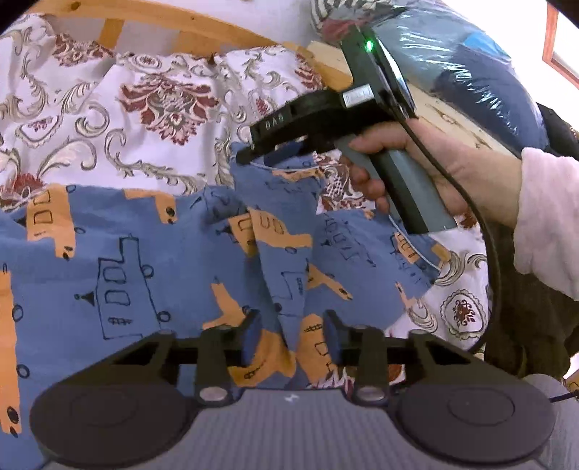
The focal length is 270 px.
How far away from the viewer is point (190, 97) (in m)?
0.34

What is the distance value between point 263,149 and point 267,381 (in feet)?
0.65

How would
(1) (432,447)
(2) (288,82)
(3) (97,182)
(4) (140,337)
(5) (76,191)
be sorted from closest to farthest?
(1) (432,447), (4) (140,337), (5) (76,191), (3) (97,182), (2) (288,82)

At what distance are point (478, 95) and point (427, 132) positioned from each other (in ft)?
1.37

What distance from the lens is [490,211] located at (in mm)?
167

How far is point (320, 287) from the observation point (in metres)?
0.23

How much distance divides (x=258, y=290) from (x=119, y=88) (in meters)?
0.35

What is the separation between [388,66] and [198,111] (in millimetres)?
285

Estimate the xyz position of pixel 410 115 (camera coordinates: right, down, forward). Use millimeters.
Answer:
(91, -106, 176)

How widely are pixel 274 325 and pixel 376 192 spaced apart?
0.13 m

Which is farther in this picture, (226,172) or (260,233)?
(226,172)

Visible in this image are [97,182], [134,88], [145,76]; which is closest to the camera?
[97,182]

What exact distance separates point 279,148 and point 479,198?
19.0cm

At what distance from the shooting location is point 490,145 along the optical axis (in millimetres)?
426

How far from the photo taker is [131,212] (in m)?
0.19

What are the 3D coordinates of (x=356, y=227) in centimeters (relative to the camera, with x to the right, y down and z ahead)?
(8.4, -3.1, 34.3)

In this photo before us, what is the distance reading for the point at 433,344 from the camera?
0.262 feet

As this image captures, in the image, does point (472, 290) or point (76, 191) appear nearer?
point (76, 191)

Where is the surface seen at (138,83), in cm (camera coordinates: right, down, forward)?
(-23.6, -25.7, 30.0)

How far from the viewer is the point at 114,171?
23.1 centimetres

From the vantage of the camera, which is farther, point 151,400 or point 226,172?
point 226,172

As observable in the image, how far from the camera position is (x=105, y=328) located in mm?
125

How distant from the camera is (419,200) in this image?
19.2cm
